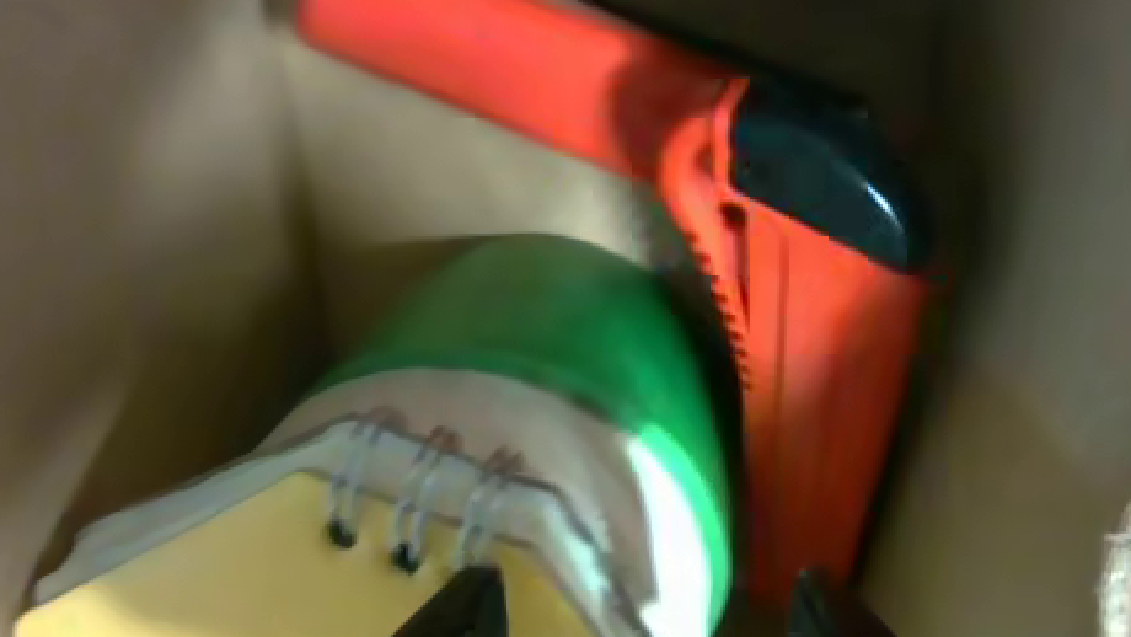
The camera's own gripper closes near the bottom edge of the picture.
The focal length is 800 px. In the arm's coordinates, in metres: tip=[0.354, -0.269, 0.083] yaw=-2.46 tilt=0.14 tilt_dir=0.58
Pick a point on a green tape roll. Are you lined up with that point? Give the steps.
Green tape roll: pixel (586, 338)
Spot straight below the gripper: (658, 456)
Error right in the image ≈ -0.015 m
Error up in the image ≈ 0.011 m
Image right, in the arm's axes = (cos(yaw), sin(yaw)) = (cos(-2.46), sin(-2.46)) = (-0.777, -0.630)
Image up, in the arm's axes = (-sin(yaw), cos(yaw)) = (0.630, -0.777)
Move = error right · image right + error up · image up = -0.015 · (-0.777, -0.630) + 0.011 · (0.630, -0.777) = (0.019, 0.001) m
Target = tip + move = (0.354, -0.269) + (0.019, 0.001) = (0.373, -0.268) m
Length of the move = √(0.019² + 0.001²) = 0.019 m
Lined up (within 0.02 m)? 0.019 < 0.02, so yes
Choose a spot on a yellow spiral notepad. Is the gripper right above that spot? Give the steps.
Yellow spiral notepad: pixel (242, 623)
Spot straight below the gripper: (658, 456)
Error right in the image ≈ -0.052 m
Error up in the image ≈ -0.010 m
Image right, in the arm's axes = (cos(yaw), sin(yaw)) = (cos(-2.46), sin(-2.46)) = (-0.777, -0.630)
Image up, in the arm's axes = (-sin(yaw), cos(yaw)) = (0.630, -0.777)
Move = error right · image right + error up · image up = -0.052 · (-0.777, -0.630) + (-0.010) · (0.630, -0.777) = (0.034, 0.041) m
Target = tip + move = (0.354, -0.269) + (0.034, 0.041) = (0.388, -0.228) m
Length of the move = √(0.034² + 0.041²) = 0.053 m
Lined up (within 0.02 m)? 0.053 ≥ 0.02, so no
